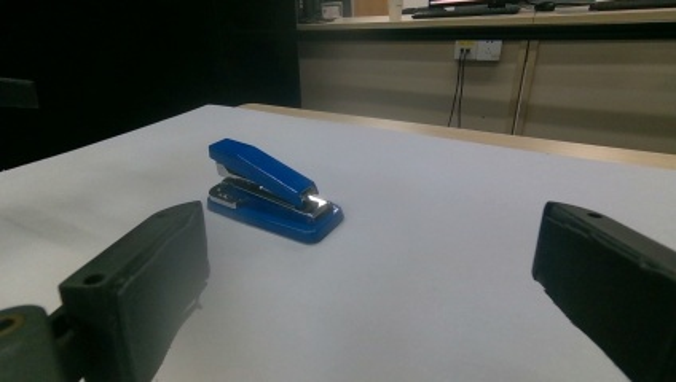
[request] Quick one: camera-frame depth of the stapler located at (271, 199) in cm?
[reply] ~29.8 cm
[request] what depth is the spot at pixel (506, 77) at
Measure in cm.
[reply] ~135.9 cm
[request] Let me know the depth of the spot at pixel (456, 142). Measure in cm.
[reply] ~43.1 cm
